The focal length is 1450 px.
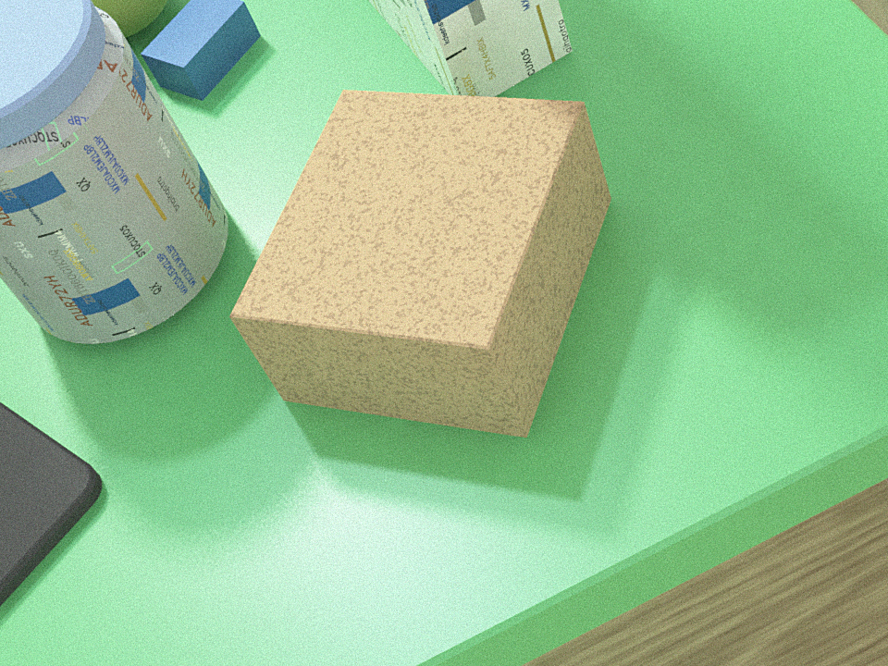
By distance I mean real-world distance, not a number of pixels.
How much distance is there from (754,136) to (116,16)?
29.8cm

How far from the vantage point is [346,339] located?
480 mm

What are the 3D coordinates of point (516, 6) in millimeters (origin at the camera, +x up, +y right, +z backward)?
(129, 29, -574)

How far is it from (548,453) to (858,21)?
0.22 m

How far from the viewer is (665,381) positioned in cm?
49.3

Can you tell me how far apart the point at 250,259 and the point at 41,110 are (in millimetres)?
120

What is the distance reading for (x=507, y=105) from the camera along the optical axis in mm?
517

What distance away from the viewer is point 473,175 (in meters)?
0.50

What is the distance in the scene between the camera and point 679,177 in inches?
21.52

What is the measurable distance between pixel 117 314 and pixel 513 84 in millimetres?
186

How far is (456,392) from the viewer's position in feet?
1.59

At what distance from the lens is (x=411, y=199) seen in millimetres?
502

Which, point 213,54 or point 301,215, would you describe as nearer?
point 301,215

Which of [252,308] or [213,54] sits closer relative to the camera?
[252,308]

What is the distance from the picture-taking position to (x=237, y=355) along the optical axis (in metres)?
0.55

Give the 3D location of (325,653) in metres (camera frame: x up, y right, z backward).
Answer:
(-0.103, -0.038, -0.467)

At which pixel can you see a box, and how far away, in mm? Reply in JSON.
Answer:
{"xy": [429, 258], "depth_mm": 484}

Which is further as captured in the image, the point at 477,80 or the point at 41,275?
the point at 477,80
